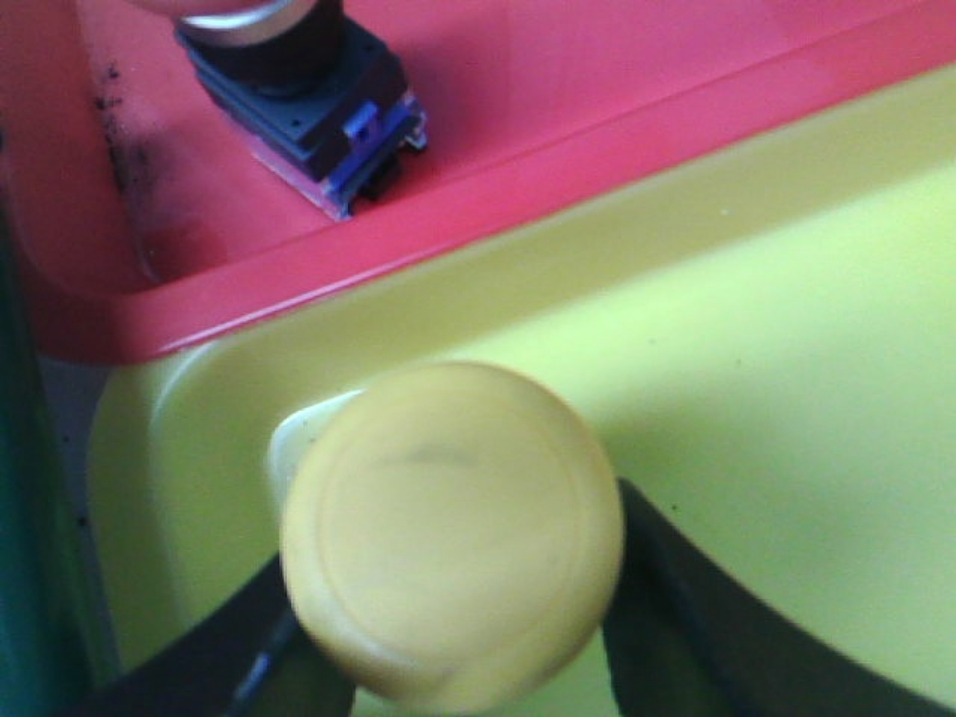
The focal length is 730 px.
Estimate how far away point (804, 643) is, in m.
0.072
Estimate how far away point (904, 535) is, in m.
0.153
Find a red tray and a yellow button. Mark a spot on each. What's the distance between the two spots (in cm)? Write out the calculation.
Red tray: pixel (165, 242), depth ≈ 18.2 cm
Yellow button: pixel (453, 523), depth ≈ 7.7 cm
Offset across the image ≈ 8.6 cm
Depth offset = 18.2 − 7.7 = 10.5 cm
Straight-line distance = √(offset across the image² + depth offset²) = √(8.6² + 10.5²) = 13.6 cm
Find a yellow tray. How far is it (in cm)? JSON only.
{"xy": [741, 314], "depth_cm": 16.7}
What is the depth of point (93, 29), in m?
0.200
